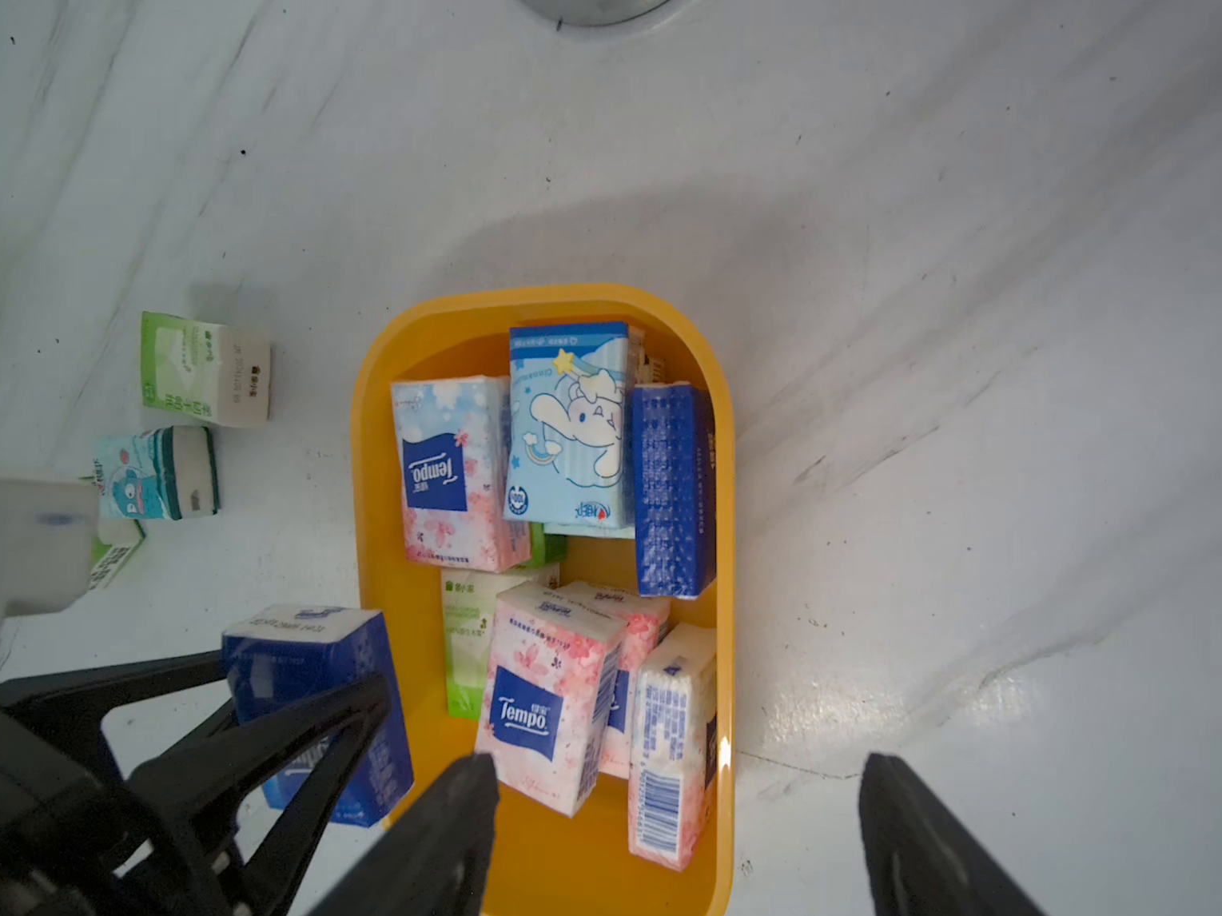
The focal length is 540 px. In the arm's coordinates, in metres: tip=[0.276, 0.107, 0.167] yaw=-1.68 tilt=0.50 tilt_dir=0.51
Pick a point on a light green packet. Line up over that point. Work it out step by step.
Light green packet: pixel (205, 364)
Where the gripper would land: (786, 581)
Offset right in the image ≈ -0.317 m
Offset up in the image ≈ 0.096 m
Image right, in the arm's axes = (cos(yaw), sin(yaw)) = (cos(-1.68), sin(-1.68)) = (-0.109, -0.994)
Image up, in the arm's axes = (-sin(yaw), cos(yaw)) = (0.994, -0.109)
Move = offset right × image right + offset up × image up = -0.317 × (-0.109, -0.994) + 0.096 × (0.994, -0.109) = (0.130, 0.305) m
Goal = tip + move = (0.276, 0.107) + (0.130, 0.305) = (0.406, 0.412) m
Length of the move = √(0.130² + 0.305²) = 0.332 m
Lined up before moving (within 0.02 m)? 0.332 ≥ 0.02, so no
